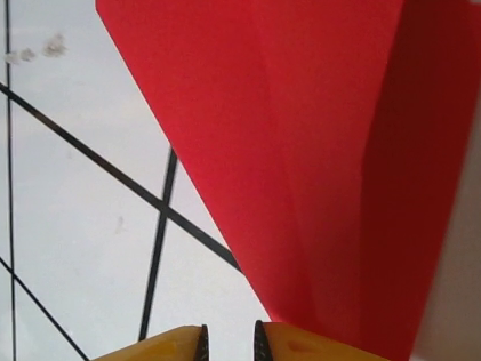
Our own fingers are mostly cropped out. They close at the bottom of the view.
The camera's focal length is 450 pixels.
In the end effector's frame, what is the left/right and up/down move toward the paper seen at x=314, y=73? Roughly is fine. right by 17 millimetres, up by 51 millimetres
how much further forward from the fingertips to the paper seen at x=314, y=73
Roughly is fine. 24 millimetres
